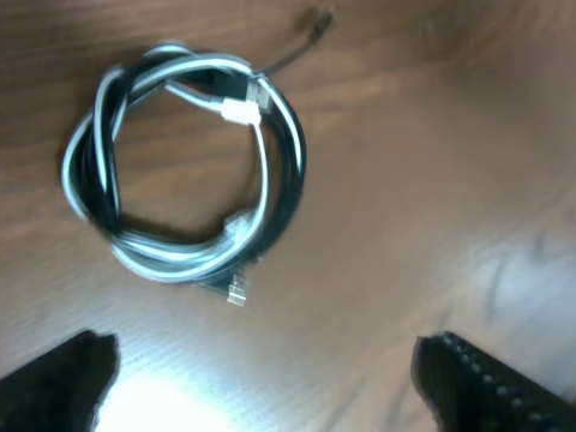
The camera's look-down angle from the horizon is 59°.
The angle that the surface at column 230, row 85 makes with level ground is 27°.
